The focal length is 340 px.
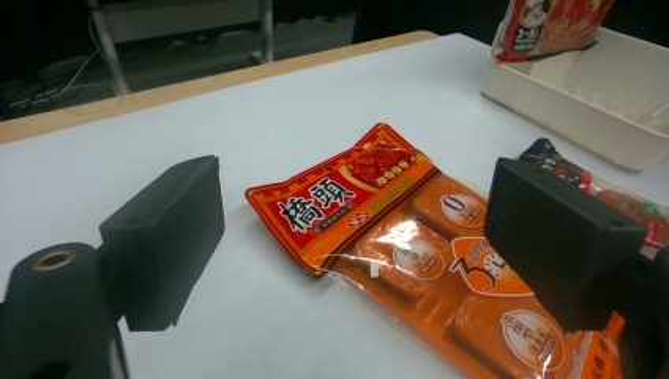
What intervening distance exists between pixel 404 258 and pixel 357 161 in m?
0.123

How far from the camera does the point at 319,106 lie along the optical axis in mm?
409

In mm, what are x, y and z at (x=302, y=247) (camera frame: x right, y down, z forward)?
(-23, 41, 246)

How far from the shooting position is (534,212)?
8.4cm

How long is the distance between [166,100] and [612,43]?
1.869ft

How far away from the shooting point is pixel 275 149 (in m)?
0.340

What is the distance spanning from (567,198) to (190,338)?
20.4 cm

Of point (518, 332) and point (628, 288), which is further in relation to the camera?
point (518, 332)

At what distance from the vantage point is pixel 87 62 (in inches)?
65.62

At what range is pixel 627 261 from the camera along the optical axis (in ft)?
0.223

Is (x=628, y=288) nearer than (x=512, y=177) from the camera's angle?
Yes

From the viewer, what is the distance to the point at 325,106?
41.1cm

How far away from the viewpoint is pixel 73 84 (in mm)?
1585

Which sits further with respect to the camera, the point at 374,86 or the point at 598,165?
the point at 374,86

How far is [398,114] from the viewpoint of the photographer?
1.361 ft

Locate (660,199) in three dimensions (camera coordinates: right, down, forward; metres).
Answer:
(0.332, 0.010, 0.347)

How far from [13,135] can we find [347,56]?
1.454 feet

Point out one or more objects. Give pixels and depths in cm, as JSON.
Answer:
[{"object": "orange packet", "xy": [411, 237], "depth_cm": 25.0}, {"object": "cream tray", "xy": [600, 87], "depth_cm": 46.7}]
